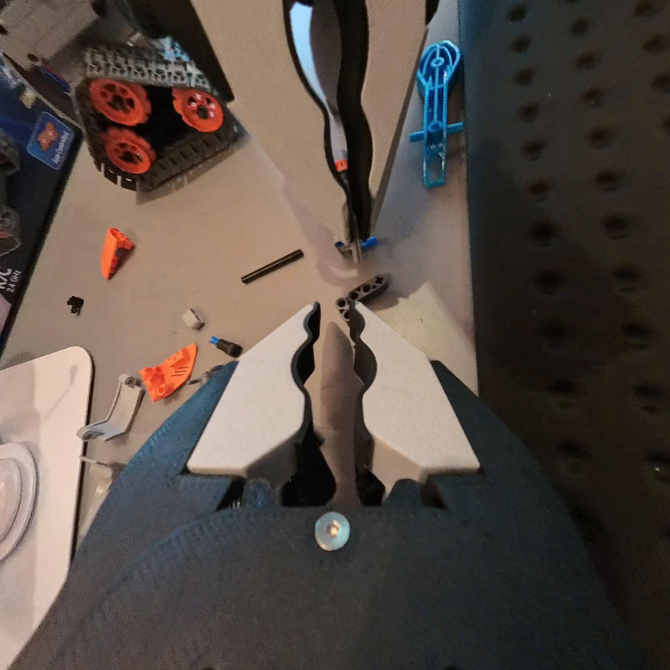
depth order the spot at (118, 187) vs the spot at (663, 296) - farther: The spot at (118, 187).
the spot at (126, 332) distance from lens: 0.227 m.
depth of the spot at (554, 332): 0.110 m.
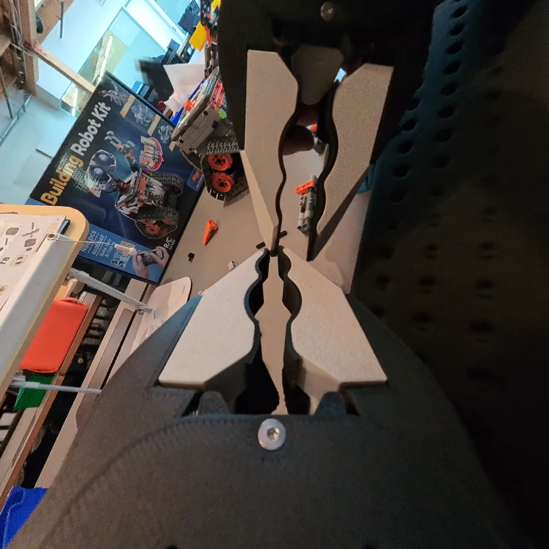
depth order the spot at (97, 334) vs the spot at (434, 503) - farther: The spot at (97, 334).
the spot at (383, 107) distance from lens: 0.111 m.
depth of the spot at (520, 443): 0.089 m.
